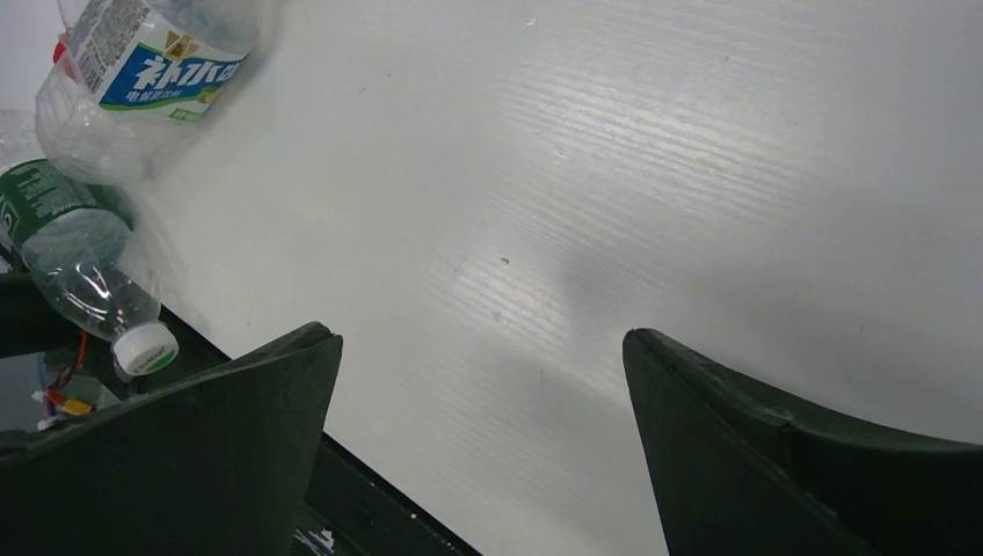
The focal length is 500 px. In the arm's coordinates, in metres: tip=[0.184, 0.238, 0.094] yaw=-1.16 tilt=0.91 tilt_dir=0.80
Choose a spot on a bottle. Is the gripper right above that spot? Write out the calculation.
Bottle: pixel (154, 52)
Going straight down, the gripper lands at: (568, 307)
Error right in the image ≈ -0.213 m
Error up in the image ≈ 0.130 m
Image right, in the arm's axes = (cos(yaw), sin(yaw)) = (cos(-1.16), sin(-1.16)) = (0.399, -0.917)
Image up, in the arm's axes = (-sin(yaw), cos(yaw)) = (0.917, 0.399)
Move = error right · image right + error up · image up = -0.213 · (0.399, -0.917) + 0.130 · (0.917, 0.399) = (0.034, 0.247) m
Goal = tip + move = (0.184, 0.238) + (0.034, 0.247) = (0.218, 0.485) m
Length of the move = √(0.034² + 0.247²) = 0.249 m
Lined up (within 0.02 m)? 0.249 ≥ 0.02, so no
